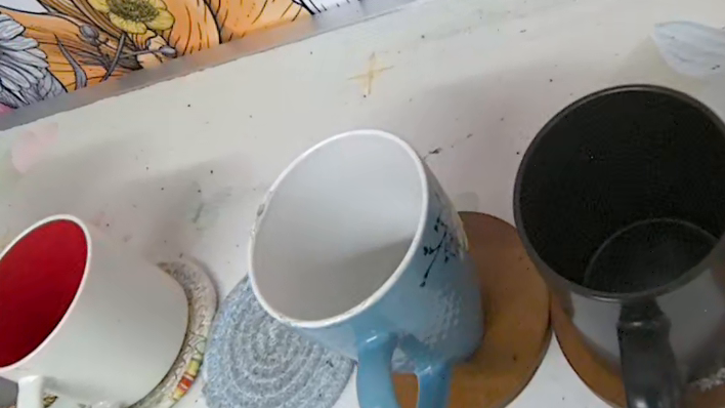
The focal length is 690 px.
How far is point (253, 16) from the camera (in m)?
0.572
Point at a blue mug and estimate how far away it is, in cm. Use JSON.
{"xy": [348, 240], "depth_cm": 32.1}
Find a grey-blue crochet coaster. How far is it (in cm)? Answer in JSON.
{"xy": [272, 377], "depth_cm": 38.5}
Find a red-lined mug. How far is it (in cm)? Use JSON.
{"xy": [75, 313], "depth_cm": 35.0}
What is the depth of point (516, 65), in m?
0.433
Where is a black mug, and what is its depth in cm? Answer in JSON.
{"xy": [628, 180], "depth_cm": 30.3}
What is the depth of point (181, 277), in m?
0.448
